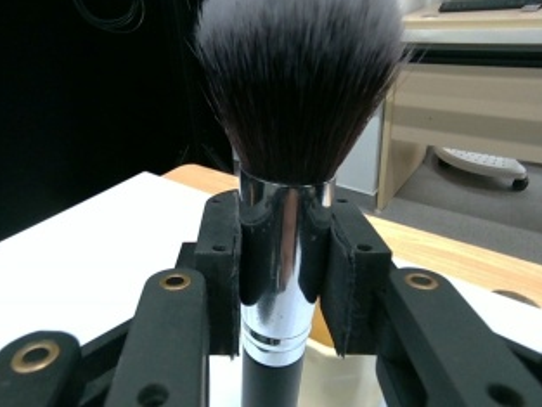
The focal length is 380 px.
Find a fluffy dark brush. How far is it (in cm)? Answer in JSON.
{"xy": [300, 49], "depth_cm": 6.3}
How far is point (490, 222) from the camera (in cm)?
144.0
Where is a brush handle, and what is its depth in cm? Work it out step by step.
Pixel: (269, 388)
Edge pixels: (243, 380), (299, 382)
Apparent span = sqrt((299 - 243)^2 + (382 - 380)^2) = 56 px
Actual span ≈ 1.8 cm
Distance = focal length * actual span / apparent span = 380 * 1.8 / 56 = 12.2 cm
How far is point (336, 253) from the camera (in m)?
0.083
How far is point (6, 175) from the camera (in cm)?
123.7
